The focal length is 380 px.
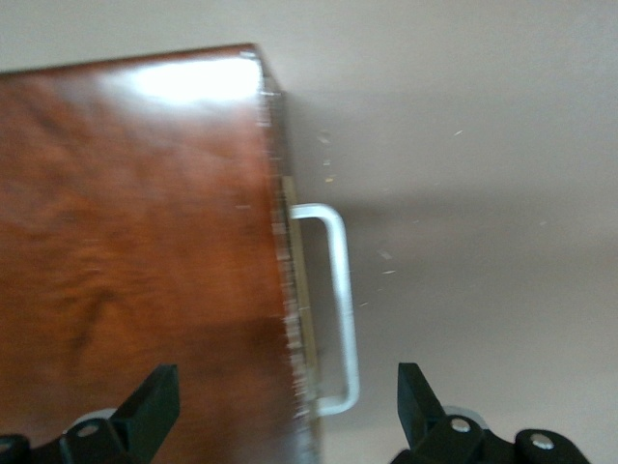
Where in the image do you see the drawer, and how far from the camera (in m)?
(294, 291), 0.213 m

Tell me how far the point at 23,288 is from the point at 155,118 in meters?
0.120

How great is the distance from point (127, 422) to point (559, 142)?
450mm

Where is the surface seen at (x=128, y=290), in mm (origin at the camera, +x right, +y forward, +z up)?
(-101, 205, -30)

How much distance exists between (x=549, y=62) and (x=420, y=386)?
38.7 centimetres

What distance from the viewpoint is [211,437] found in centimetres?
23.2

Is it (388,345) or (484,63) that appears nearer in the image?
(484,63)

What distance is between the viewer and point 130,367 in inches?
8.57

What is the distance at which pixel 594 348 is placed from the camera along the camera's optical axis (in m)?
0.460

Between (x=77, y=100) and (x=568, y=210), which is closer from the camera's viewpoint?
(x=77, y=100)

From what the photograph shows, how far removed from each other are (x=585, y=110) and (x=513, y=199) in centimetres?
11.2

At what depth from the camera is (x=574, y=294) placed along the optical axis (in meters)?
0.439

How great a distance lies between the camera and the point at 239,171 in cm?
19.1

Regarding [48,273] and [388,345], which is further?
[388,345]

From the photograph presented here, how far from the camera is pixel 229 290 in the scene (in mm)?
207

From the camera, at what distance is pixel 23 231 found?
0.639 ft

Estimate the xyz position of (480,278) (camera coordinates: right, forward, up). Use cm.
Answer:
(19.5, 43.1, -4.9)

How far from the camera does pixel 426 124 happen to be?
1.259 feet
